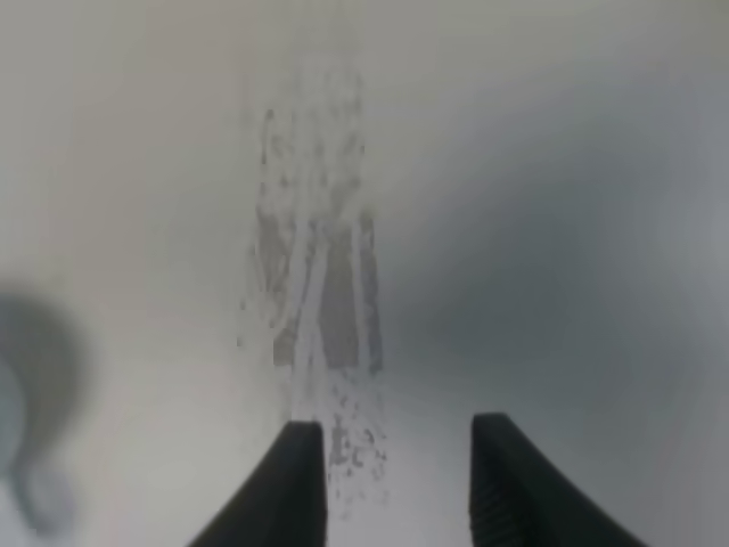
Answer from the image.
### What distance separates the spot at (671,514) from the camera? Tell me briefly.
It's about 26.6 cm away.

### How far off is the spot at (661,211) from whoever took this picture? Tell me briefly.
Its depth is about 27.0 cm.

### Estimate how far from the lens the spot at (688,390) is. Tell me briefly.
That's 26.8 cm.

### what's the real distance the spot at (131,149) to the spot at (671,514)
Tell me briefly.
roughly 24.7 cm

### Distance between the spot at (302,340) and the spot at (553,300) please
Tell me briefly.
They're about 9.7 cm apart.

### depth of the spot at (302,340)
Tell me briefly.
Around 26.3 cm.

